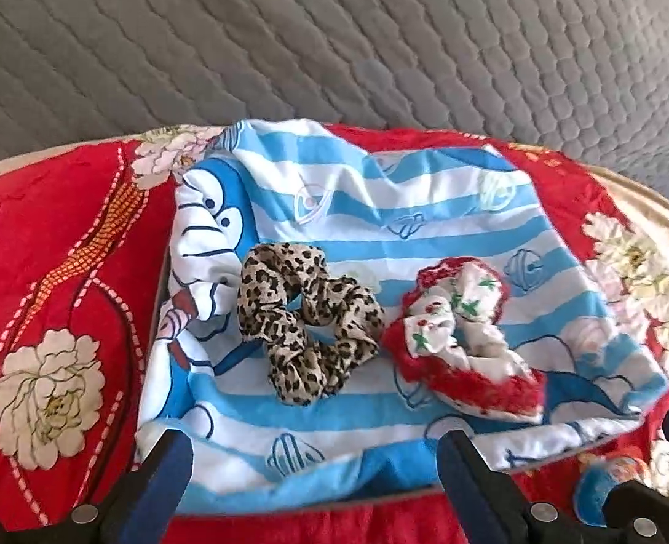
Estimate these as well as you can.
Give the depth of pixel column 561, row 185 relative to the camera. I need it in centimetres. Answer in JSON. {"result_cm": 42.0}
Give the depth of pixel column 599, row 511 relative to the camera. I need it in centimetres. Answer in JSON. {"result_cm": 15.0}
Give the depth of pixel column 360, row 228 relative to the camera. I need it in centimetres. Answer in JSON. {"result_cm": 29.8}
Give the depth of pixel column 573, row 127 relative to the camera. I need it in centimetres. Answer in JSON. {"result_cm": 58.8}
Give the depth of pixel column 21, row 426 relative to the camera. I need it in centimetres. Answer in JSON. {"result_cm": 15.4}
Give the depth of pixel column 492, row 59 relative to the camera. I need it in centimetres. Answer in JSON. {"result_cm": 49.0}
